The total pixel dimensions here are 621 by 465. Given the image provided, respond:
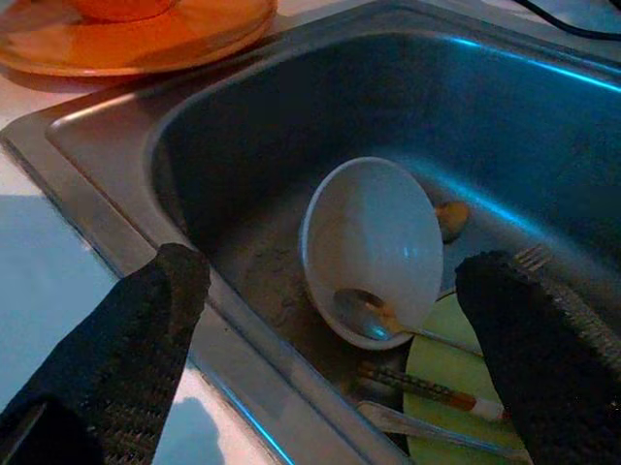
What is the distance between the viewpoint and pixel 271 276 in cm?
38.5

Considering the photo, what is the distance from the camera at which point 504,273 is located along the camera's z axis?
0.273 feet

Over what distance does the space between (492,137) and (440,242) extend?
132 mm

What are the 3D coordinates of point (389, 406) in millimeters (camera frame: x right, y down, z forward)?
(62, 143, 310)

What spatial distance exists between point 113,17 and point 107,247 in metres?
0.242

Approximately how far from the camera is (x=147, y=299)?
0.073m

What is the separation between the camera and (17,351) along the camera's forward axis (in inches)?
5.94

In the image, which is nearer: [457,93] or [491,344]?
[491,344]

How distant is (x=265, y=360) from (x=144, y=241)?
3.31 inches

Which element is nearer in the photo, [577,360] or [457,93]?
[577,360]

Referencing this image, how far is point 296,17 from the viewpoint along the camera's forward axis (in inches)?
15.43

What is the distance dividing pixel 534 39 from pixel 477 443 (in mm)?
366

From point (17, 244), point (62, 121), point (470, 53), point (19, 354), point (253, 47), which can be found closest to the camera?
point (19, 354)

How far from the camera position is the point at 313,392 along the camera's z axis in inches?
5.59

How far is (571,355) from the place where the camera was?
0.066 metres

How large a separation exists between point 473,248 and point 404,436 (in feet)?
0.719

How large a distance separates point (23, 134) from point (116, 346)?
0.240m

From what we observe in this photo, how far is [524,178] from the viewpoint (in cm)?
40.8

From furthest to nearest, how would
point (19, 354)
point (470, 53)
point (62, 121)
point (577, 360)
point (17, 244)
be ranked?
point (470, 53), point (62, 121), point (17, 244), point (19, 354), point (577, 360)

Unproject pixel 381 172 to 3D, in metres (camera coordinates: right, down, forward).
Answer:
(0.062, -0.050, 0.350)

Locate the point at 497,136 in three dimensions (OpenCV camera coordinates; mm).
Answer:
(192, -96, 404)

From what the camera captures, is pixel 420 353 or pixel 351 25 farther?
pixel 351 25

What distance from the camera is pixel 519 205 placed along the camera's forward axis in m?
0.427
